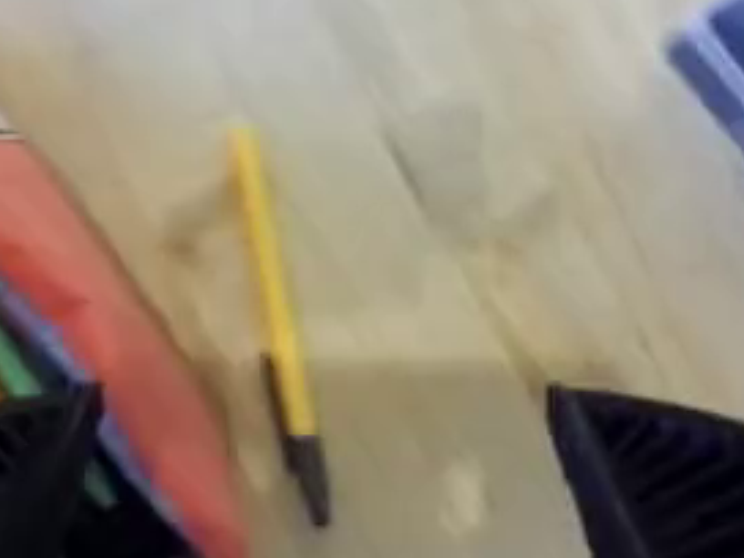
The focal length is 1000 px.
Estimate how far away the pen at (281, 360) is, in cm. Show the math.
Physical span ≈ 14.5 cm
Edges: (233, 131), (317, 527)
Span in pixels = √((317 − 233)² + (527 − 131)²) = 405 px
Depth = focal length × physical span ÷ span in pixels = 1000 × 14.5 ÷ 405 = 35.8 cm
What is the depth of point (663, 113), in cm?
37.4
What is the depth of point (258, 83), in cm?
36.3
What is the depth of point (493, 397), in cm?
36.8
